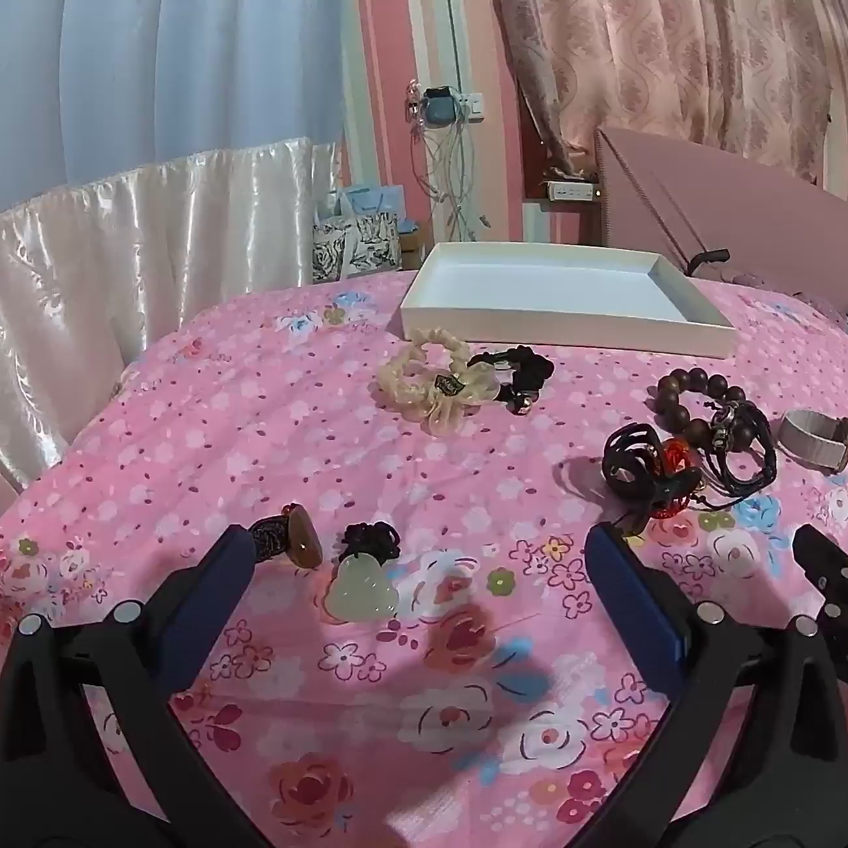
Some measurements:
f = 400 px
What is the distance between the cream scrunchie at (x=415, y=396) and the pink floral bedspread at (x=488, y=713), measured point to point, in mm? 198
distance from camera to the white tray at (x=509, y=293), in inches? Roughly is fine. 17
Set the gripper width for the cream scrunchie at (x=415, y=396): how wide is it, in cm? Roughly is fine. 6
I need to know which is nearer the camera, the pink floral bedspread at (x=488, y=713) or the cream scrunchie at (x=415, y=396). pink floral bedspread
